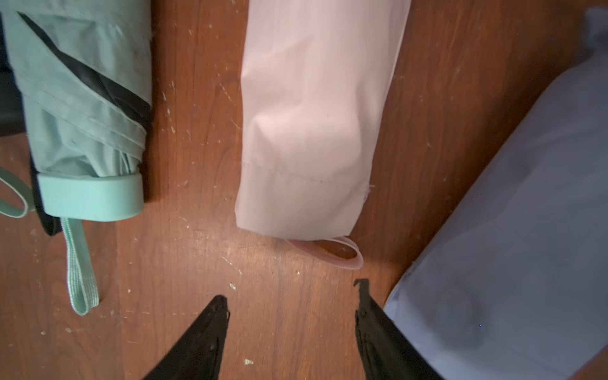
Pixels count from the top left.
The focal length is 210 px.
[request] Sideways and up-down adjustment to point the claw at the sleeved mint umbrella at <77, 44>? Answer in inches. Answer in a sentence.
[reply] Move 3.9 inches to the left and 3.9 inches up to align with the sleeved mint umbrella at <77, 44>.
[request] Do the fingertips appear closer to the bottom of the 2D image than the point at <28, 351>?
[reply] No.
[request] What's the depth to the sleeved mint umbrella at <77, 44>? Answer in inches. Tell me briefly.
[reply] Depth: 3.8 inches.
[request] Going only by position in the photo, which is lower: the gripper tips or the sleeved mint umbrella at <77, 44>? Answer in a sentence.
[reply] In the photo, the gripper tips appear lower than the sleeved mint umbrella at <77, 44>.
